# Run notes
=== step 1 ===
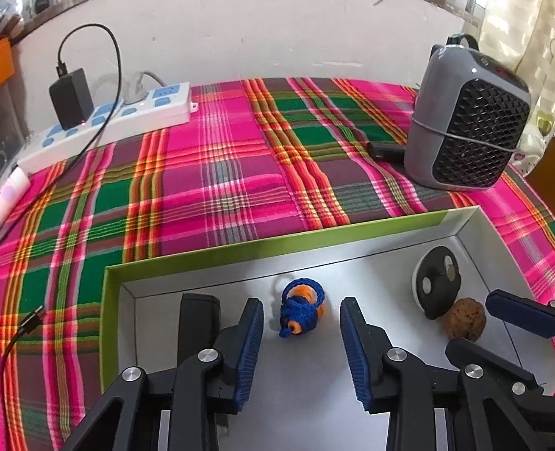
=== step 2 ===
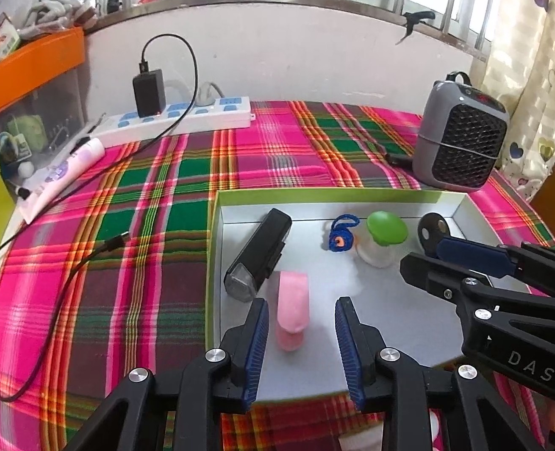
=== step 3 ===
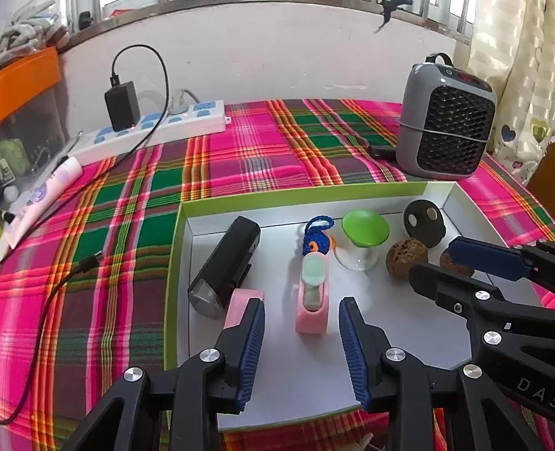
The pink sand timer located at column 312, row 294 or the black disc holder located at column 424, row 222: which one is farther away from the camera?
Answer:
the black disc holder
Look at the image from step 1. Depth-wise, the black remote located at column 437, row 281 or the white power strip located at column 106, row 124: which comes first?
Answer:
the black remote
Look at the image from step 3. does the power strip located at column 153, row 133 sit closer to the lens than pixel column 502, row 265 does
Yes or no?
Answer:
no
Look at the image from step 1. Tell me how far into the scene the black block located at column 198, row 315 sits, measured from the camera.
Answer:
4.2 in
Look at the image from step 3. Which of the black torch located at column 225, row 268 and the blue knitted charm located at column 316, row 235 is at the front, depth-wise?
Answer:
the black torch
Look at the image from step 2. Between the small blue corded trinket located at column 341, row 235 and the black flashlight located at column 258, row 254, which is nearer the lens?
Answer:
the black flashlight
